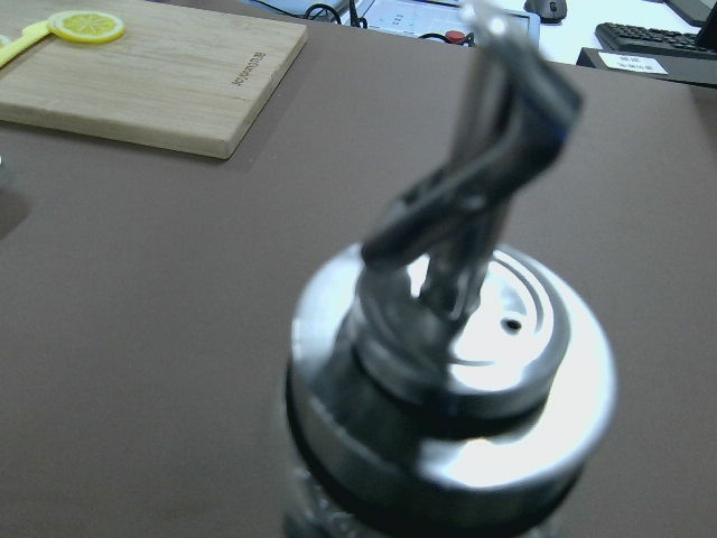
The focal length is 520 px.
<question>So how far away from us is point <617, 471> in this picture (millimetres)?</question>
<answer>241</answer>
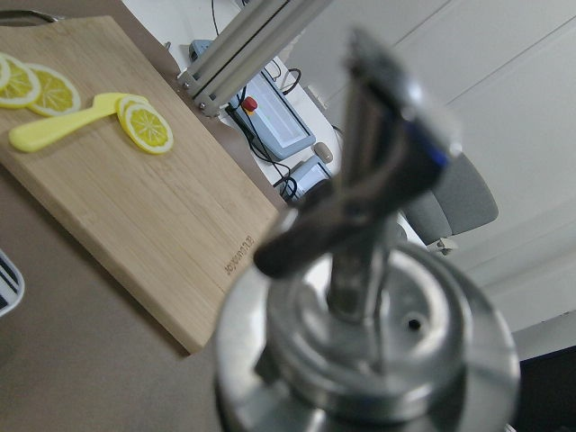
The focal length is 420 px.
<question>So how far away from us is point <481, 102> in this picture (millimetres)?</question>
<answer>2163</answer>
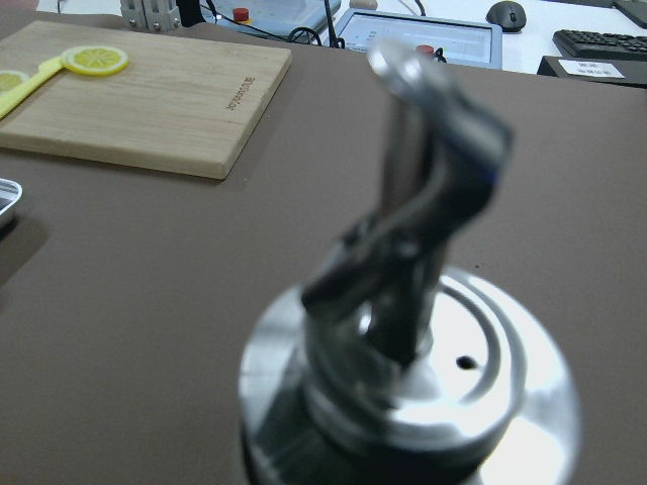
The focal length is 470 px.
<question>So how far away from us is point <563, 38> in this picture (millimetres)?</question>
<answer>871</answer>
